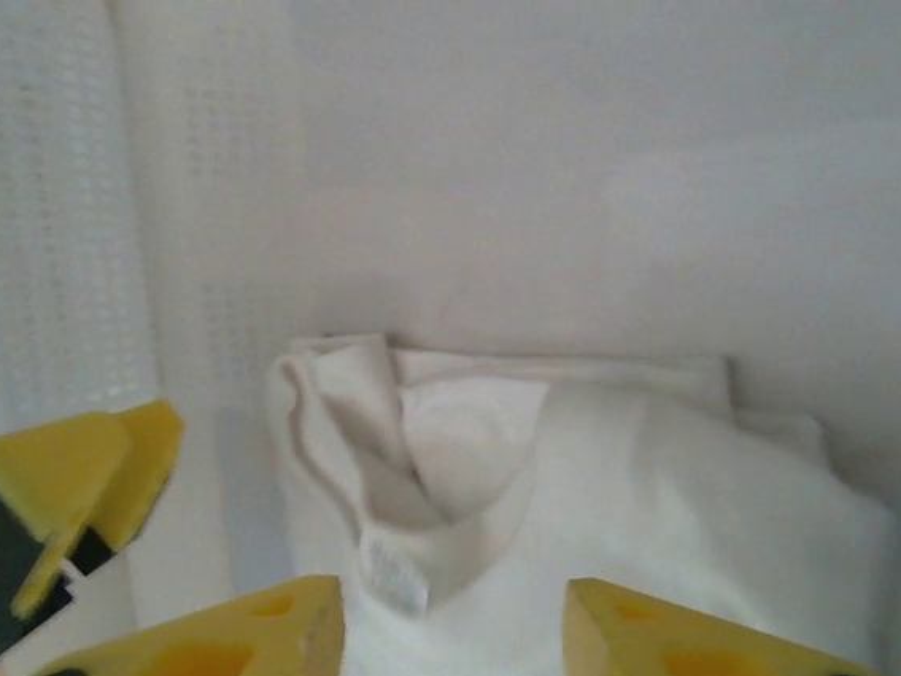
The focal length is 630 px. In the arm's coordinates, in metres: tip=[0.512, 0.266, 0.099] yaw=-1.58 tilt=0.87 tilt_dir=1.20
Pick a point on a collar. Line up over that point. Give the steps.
Collar: at (466, 527)
Spot straight below the gripper: (699, 485)
Offset right in the picture ≈ -0.069 m
Offset up in the picture ≈ -0.031 m
Picture right, in the arm's axes = (cos(yaw), sin(yaw)) = (cos(-1.58), sin(-1.58)) = (-0.009, -1.000)
Picture up, in the arm's axes = (-sin(yaw), cos(yaw)) = (1.000, -0.009)
Move = offset right × picture right + offset up × picture up = -0.069 × (-0.009, -1.000) + (-0.031) × (1.000, -0.009) = (-0.030, 0.069) m
Goal = tip + move = (0.512, 0.266) + (-0.030, 0.069) = (0.482, 0.335) m
Distance to move = √((-0.030)² + 0.069²) = 0.075 m
Lined up already (within 0.02 m)? 0.075 ≥ 0.02, so no
